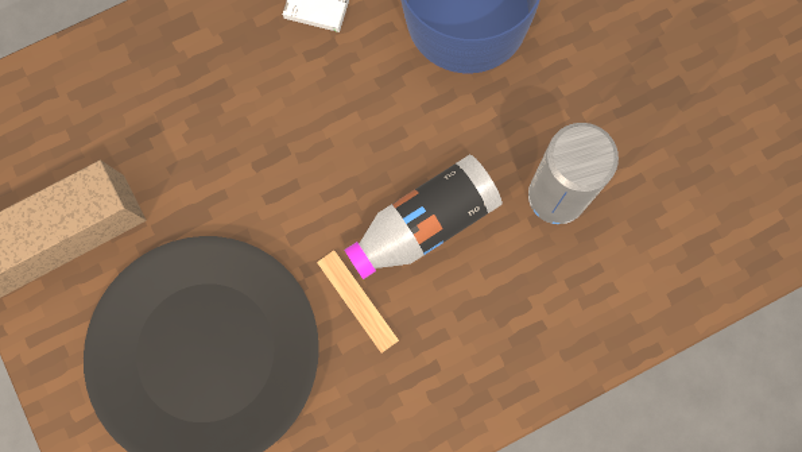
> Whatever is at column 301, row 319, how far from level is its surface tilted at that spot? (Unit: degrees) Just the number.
19
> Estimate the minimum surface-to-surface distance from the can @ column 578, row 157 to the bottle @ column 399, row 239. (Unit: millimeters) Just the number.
27
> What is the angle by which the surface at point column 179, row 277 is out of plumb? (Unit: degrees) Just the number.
72
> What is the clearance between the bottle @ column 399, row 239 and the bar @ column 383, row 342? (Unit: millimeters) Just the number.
10
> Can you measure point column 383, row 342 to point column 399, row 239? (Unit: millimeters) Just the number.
96
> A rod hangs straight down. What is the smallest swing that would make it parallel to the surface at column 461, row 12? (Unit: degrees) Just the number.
90
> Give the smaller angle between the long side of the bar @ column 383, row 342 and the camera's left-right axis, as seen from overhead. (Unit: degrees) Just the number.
54
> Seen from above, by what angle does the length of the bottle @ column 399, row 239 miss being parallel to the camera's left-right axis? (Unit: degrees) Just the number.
33
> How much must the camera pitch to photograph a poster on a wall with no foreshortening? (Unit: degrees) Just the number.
79
